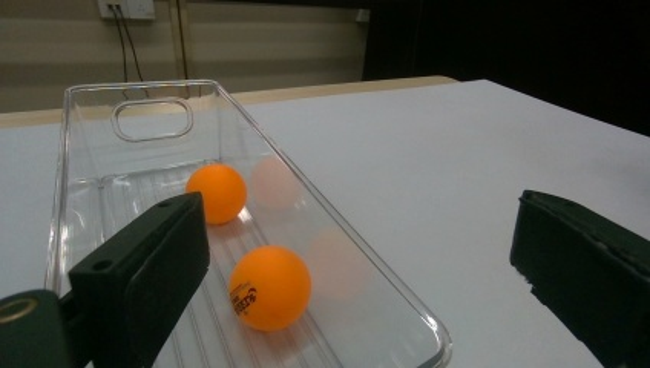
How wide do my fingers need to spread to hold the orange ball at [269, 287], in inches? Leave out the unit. 1.5
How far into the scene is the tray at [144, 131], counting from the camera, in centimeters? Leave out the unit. 28.0
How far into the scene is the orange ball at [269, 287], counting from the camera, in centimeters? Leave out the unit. 15.2
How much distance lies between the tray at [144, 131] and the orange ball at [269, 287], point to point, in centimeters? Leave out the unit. 20.2
